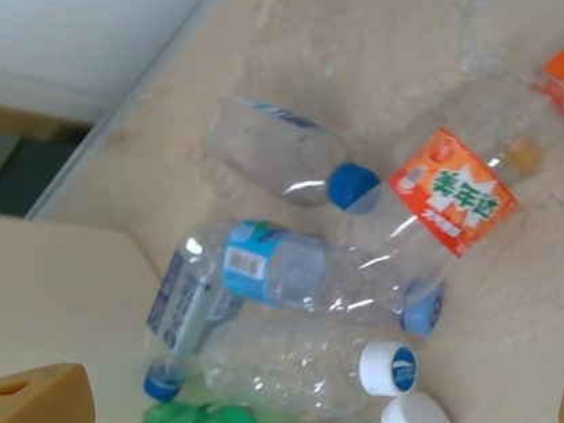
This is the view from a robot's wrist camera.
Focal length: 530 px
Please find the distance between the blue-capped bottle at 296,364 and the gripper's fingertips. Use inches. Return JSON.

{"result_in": 9.8}

